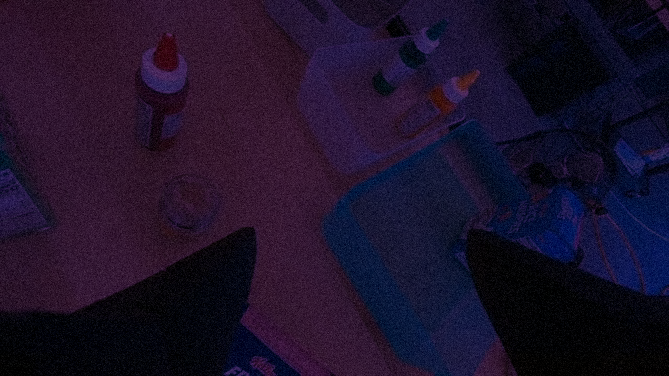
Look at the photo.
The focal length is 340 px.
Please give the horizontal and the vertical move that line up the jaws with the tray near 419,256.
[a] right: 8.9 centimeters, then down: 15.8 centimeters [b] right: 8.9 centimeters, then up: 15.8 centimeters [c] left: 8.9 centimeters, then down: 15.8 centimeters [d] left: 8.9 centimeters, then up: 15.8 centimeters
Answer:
a
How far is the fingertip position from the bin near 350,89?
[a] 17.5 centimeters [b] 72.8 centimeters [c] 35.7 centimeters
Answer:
c
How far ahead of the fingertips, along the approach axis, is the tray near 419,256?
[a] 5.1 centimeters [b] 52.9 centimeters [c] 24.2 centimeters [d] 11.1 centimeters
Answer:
c
